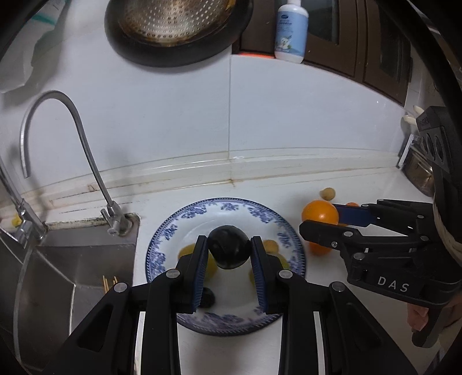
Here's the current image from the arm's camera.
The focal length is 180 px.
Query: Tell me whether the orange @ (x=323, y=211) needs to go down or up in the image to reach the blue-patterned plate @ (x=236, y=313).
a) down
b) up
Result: a
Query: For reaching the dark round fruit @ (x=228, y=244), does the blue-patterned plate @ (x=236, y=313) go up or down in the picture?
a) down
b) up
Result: b
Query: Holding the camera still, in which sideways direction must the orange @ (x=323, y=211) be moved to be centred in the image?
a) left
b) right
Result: a
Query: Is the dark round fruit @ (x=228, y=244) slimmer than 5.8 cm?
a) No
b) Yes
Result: b
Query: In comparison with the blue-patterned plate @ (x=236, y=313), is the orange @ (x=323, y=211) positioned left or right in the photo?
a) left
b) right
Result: b
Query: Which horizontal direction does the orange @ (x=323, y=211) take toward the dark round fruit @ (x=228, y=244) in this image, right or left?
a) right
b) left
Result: b
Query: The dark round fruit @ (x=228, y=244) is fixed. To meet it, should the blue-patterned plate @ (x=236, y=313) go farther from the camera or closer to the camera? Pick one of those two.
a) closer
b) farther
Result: a
